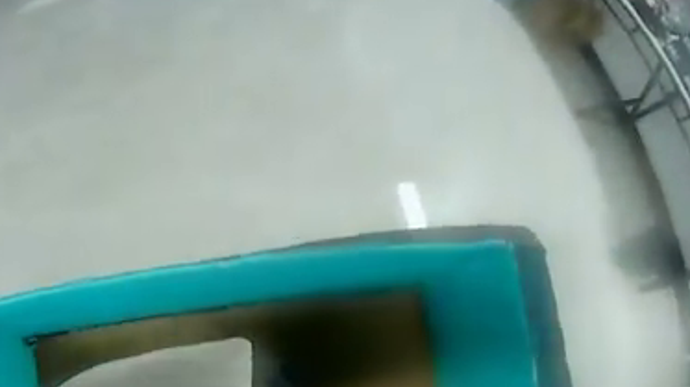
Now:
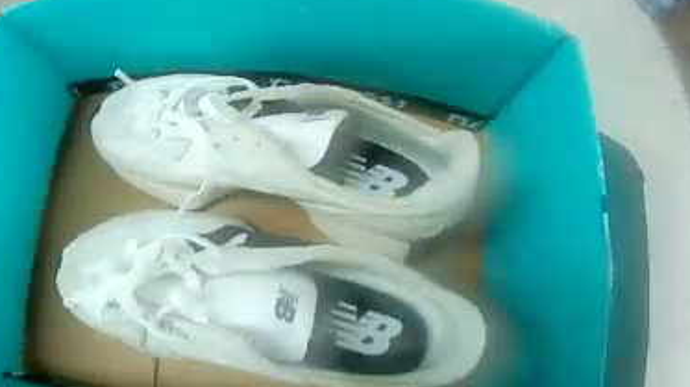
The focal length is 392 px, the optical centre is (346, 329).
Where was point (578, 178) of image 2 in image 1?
[512, 373]
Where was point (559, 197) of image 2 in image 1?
[498, 381]
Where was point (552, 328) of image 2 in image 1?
out of view
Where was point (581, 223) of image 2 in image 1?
out of view
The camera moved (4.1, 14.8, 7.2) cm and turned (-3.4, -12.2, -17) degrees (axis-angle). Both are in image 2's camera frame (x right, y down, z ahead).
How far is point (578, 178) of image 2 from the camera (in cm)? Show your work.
Same point in image 1: (512, 373)
Lens distortion: too large to triangulate
Depth by eye ≈ 18.1 cm
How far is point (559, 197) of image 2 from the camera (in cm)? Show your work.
Same point in image 1: (498, 381)
Lens distortion: too large to triangulate
Depth by eye ≈ 20.0 cm
